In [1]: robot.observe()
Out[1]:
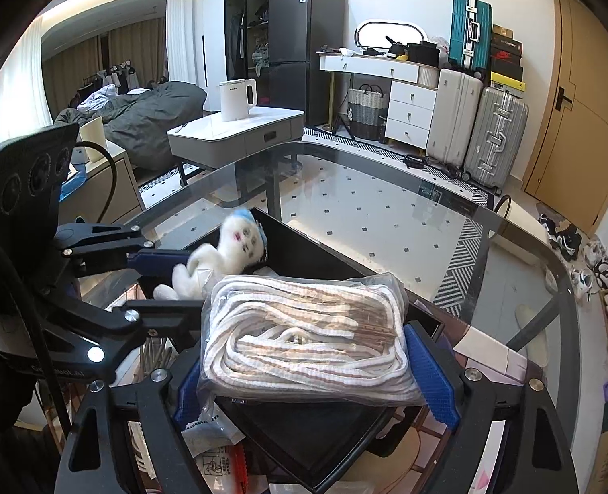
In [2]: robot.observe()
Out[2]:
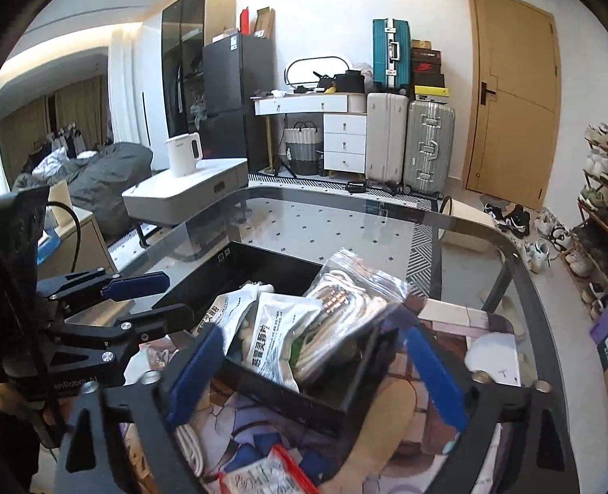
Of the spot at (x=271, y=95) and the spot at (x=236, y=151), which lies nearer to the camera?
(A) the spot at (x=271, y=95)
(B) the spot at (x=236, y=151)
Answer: A
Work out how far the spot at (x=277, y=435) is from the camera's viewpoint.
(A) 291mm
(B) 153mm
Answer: B
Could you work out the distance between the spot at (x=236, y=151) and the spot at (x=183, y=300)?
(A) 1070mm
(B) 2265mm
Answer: B
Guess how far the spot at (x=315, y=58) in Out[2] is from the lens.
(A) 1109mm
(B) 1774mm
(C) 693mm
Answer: B
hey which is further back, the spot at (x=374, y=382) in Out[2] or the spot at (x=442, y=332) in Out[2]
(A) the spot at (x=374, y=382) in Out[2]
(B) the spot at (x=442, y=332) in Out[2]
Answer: B
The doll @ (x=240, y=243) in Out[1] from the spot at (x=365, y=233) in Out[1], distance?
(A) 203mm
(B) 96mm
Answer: A
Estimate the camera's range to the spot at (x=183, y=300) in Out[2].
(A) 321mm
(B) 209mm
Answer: B
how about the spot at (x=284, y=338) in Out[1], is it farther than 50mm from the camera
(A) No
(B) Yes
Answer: B
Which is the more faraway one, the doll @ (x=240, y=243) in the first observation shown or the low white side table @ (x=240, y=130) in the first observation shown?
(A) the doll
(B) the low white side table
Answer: B
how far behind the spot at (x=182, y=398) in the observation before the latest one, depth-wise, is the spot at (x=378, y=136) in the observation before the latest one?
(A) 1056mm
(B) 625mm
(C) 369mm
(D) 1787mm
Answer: D
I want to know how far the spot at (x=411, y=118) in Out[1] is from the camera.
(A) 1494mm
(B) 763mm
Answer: A
